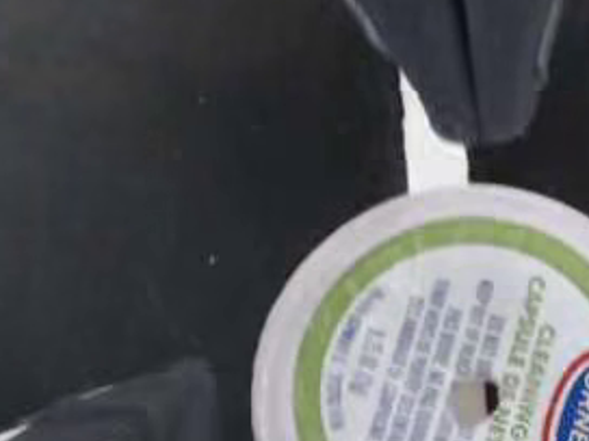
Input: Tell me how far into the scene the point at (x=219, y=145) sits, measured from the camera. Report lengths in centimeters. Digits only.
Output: 21.3
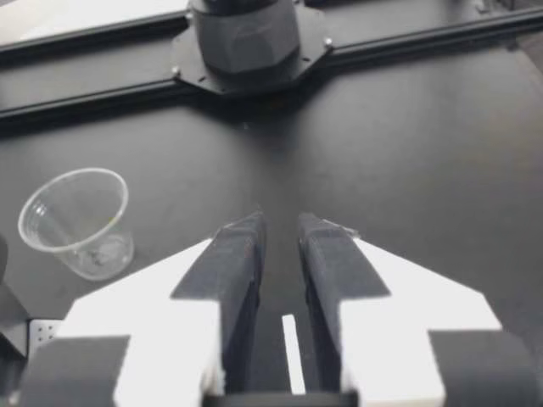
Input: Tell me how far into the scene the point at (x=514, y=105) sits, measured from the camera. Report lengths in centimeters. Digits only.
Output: 57.1
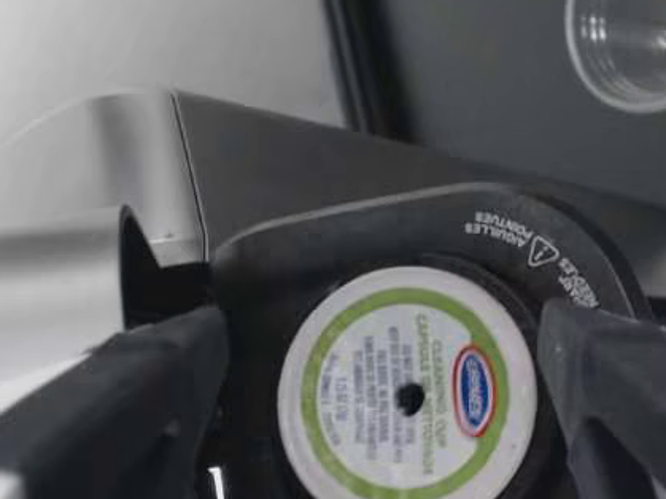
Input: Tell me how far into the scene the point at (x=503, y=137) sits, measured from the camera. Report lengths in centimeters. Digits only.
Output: 55.4
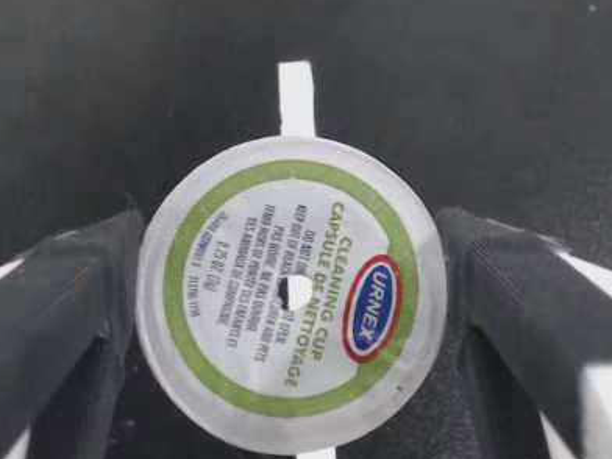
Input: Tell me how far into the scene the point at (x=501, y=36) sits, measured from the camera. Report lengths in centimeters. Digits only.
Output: 27.6
